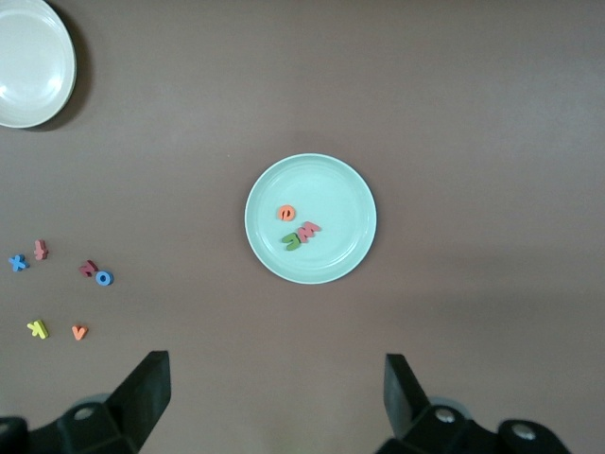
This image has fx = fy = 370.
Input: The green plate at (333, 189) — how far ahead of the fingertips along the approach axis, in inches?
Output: 16.0in
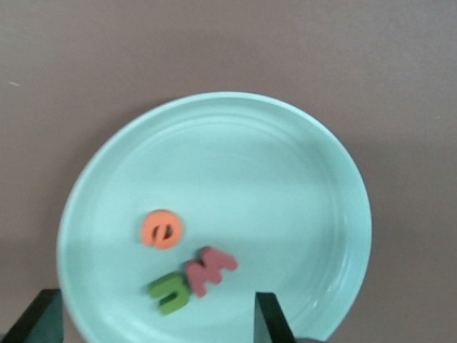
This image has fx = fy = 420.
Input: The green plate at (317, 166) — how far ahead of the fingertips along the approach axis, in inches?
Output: 4.4in
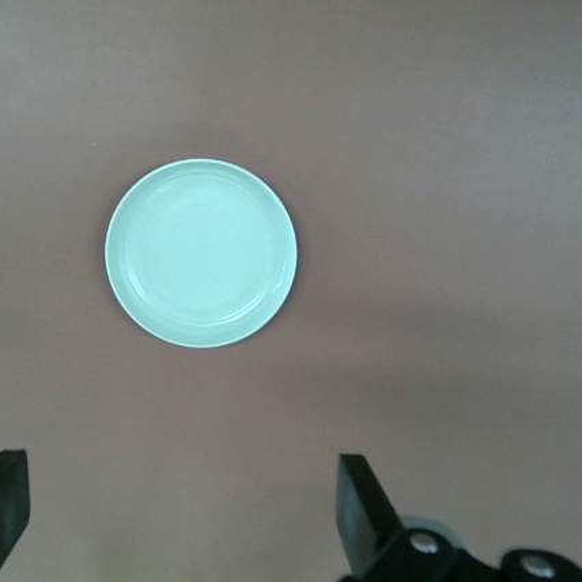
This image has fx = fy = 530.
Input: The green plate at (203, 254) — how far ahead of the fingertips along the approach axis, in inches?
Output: 16.1in
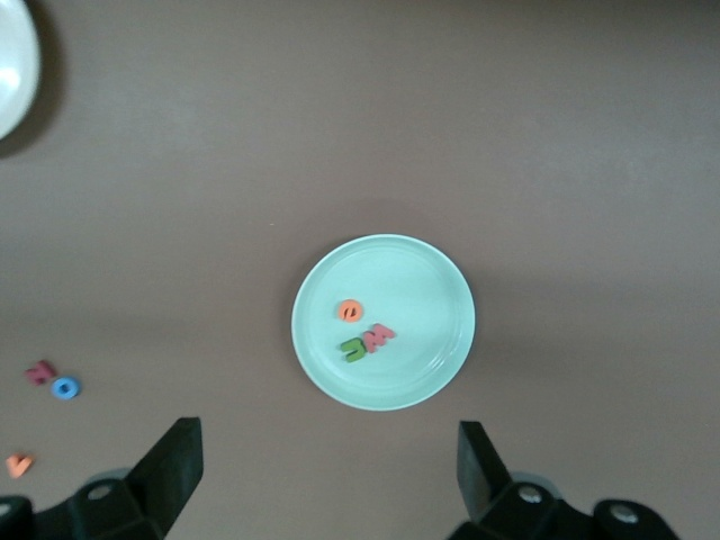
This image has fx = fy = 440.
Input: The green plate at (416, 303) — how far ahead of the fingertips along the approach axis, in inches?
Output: 12.7in
